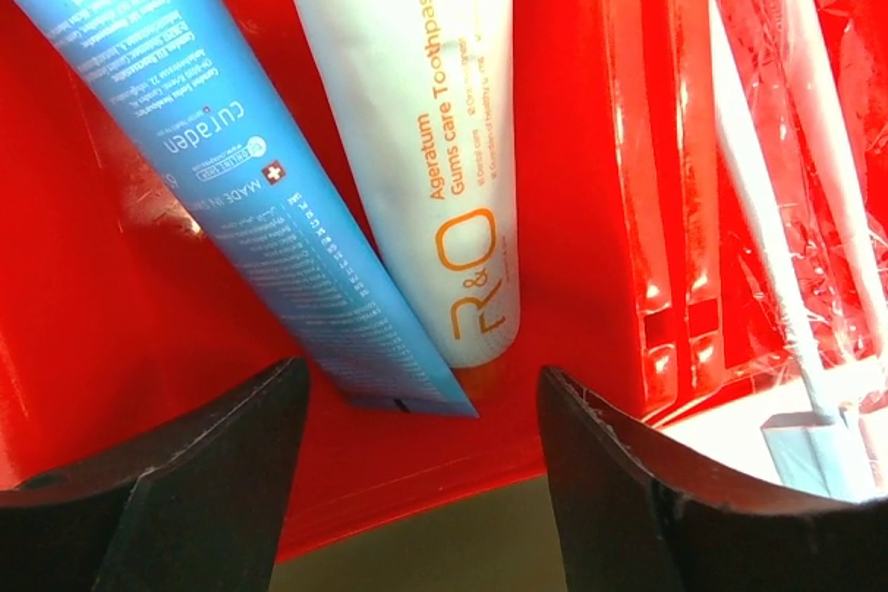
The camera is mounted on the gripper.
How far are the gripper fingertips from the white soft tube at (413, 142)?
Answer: Approximately 0.062 m
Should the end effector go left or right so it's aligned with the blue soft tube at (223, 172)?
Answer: Left
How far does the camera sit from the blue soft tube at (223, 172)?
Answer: Approximately 0.106 m
